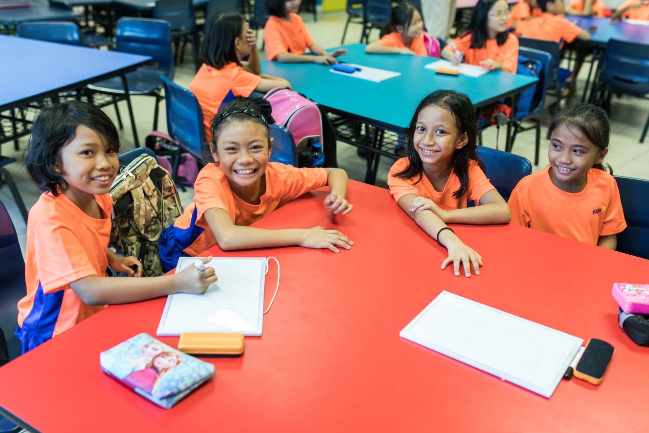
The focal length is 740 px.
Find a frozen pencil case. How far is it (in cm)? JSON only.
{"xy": [155, 369], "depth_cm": 137.5}
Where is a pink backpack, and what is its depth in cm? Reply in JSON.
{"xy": [296, 116], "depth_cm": 270.3}
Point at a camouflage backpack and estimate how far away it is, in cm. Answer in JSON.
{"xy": [143, 211], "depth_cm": 211.3}
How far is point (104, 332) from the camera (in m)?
1.514
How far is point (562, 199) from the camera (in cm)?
219.1
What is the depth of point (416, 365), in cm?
146.4
